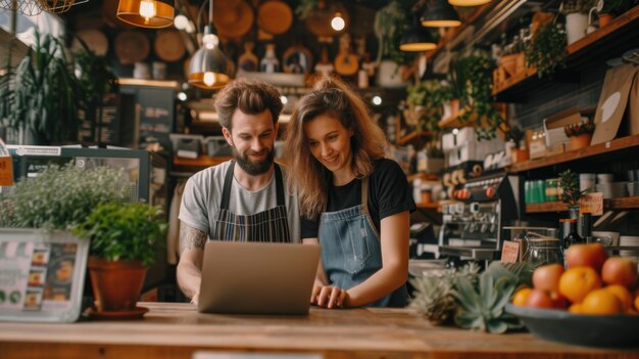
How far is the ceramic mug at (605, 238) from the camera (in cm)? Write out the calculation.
Endpoints: (591, 236), (619, 237)
Actual size ≈ 14.4 cm
Size in pixels = √((619 - 591)² + (237 - 236)²) = 28 px
Focal length ≈ 660 px
Depth = focal length · actual size / size in pixels = 660 · 14.4 / 28 = 339.4 cm
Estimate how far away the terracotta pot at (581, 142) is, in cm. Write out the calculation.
Endpoints: (569, 141), (590, 141)
Actual size ≈ 12.0 cm
Size in pixels = 590 - 569 = 21 px
Depth = focal length · actual size / size in pixels = 660 · 12.0 / 21 = 377.1 cm
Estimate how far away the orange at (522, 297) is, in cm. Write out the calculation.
Endpoints: (525, 286), (517, 305)
Actual size ≈ 5.0 cm
Size in pixels = √((525 - 517)² + (305 - 286)²) = 21 px
Depth = focal length · actual size / size in pixels = 660 · 5.0 / 21 = 157.1 cm
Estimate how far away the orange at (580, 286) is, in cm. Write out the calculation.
Endpoints: (558, 284), (601, 284)
Actual size ≈ 10.2 cm
Size in pixels = 601 - 558 = 43 px
Depth = focal length · actual size / size in pixels = 660 · 10.2 / 43 = 156.6 cm
